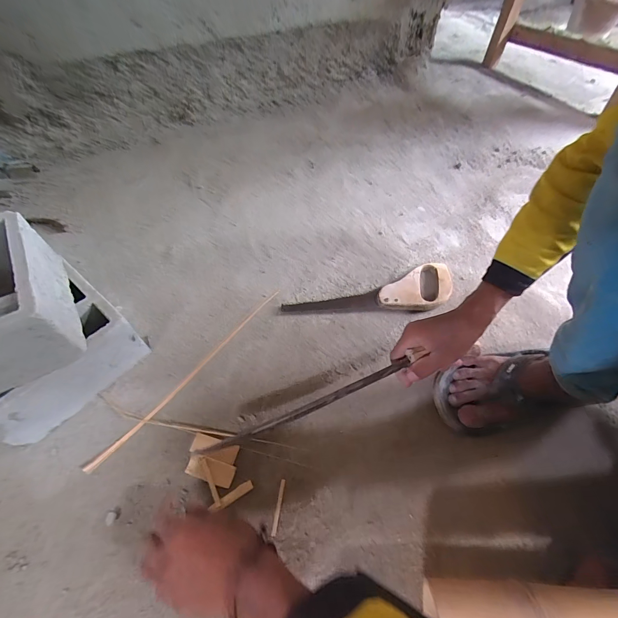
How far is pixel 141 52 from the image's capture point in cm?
77.5

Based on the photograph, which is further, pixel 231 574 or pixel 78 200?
pixel 78 200

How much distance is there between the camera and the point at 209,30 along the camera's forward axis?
0.759 m

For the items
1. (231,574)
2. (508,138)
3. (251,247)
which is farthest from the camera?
(508,138)

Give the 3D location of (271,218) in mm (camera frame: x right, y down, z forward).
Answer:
(-85, -205, 703)

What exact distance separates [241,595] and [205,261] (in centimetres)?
52.3

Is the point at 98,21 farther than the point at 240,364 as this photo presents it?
Yes

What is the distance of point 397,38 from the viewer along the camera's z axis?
1098mm

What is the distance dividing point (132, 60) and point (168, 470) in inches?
37.17

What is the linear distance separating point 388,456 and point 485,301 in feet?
0.815

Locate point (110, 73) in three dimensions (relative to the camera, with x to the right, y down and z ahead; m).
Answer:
(-0.502, -0.596, 0.785)

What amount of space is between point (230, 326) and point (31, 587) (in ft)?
1.280

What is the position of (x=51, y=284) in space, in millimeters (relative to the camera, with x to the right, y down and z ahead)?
(-335, -32, 403)

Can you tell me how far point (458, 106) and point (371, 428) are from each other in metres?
1.175

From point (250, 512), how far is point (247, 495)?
0.019 m

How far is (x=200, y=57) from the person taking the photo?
0.819m

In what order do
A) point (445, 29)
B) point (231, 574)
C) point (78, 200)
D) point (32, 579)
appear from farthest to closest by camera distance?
point (445, 29), point (78, 200), point (32, 579), point (231, 574)

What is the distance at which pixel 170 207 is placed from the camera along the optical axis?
709 millimetres

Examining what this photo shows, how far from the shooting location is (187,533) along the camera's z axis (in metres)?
0.285

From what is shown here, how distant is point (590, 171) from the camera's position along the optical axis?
1.047 feet

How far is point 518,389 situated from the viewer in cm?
45.3

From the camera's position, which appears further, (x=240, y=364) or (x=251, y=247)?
(x=251, y=247)

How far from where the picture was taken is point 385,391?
1.564 feet
